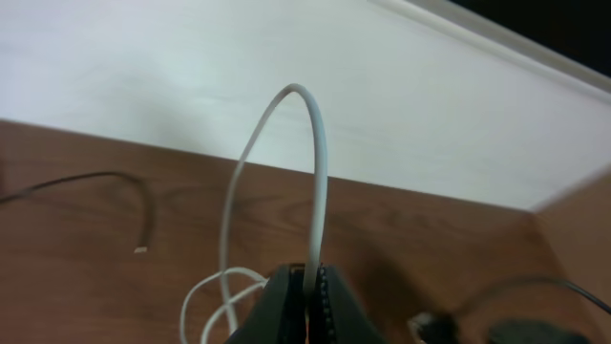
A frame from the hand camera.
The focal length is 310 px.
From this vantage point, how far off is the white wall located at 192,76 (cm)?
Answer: Roughly 44.2 centimeters from the viewpoint.
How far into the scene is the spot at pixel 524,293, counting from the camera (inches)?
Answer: 28.2 inches.
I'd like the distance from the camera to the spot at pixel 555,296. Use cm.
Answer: Roughly 75.4 centimeters.
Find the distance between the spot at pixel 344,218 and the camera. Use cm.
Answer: Roughly 62.9 centimeters from the viewpoint.
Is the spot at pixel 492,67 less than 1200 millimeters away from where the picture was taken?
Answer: yes
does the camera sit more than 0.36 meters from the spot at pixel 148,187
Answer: yes
